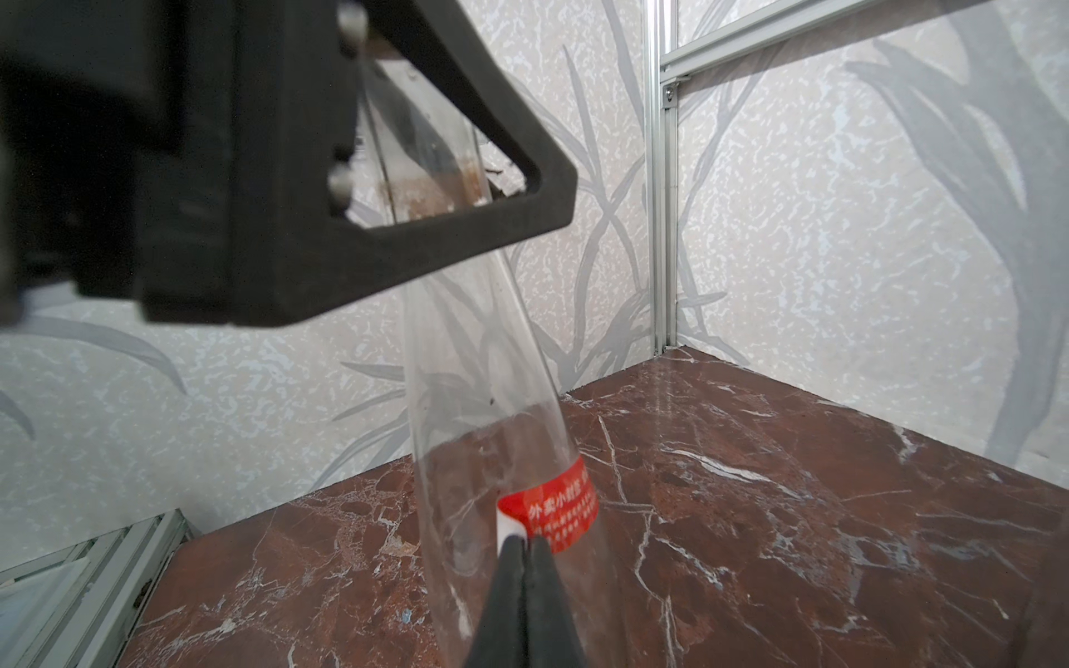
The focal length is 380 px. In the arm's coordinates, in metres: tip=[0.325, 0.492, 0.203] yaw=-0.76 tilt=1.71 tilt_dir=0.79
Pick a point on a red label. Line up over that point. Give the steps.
Red label: at (560, 509)
Going straight down, the gripper lands at: (525, 550)
Gap right in the picture ≈ 0.010 m
Gap up in the picture ≈ 0.017 m
Picture right, in the arm's axes = (cos(yaw), sin(yaw)) = (cos(-0.76), sin(-0.76)) = (0.725, -0.689)
Picture up, in the arm's axes = (-sin(yaw), cos(yaw)) = (0.689, 0.725)
Move = gap right × picture right + gap up × picture up = 0.010 × (0.725, -0.689) + 0.017 × (0.689, 0.725) = (0.019, 0.005) m
Target = tip + move = (0.325, 0.492) + (0.019, 0.005) = (0.344, 0.497) m
Length of the move = √(0.019² + 0.005²) = 0.01965 m
Already lined up (within 0.02 m)? 0.01965 < 0.02, so yes
